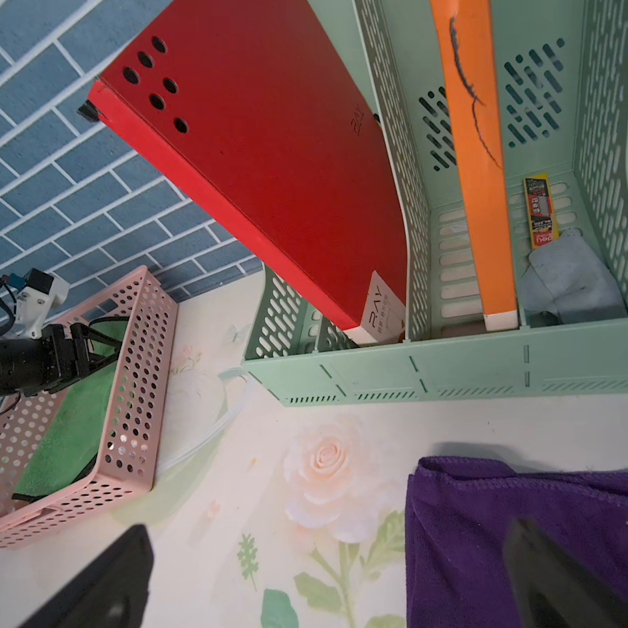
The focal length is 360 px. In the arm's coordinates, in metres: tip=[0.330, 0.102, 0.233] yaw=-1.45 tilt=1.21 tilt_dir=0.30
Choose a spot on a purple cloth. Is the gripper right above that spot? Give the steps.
Purple cloth: pixel (595, 512)
Spot straight below the gripper: (457, 607)
Offset right in the picture ≈ 0.101 m
Offset up in the picture ≈ 0.046 m
Picture right, in the arm's axes = (cos(yaw), sin(yaw)) = (cos(-1.45), sin(-1.45)) = (0.121, -0.993)
Picture up, in the arm's axes = (-sin(yaw), cos(yaw)) = (0.993, 0.121)
Move = offset right × picture right + offset up × picture up = 0.101 × (0.121, -0.993) + 0.046 × (0.993, 0.121) = (0.058, -0.095) m
Target = tip + move = (0.330, 0.102) + (0.058, -0.095) = (0.388, 0.007) m
Distance to move = √(0.058² + (-0.095)²) = 0.111 m
Lined up (within 0.02 m)? 0.111 ≥ 0.02, so no
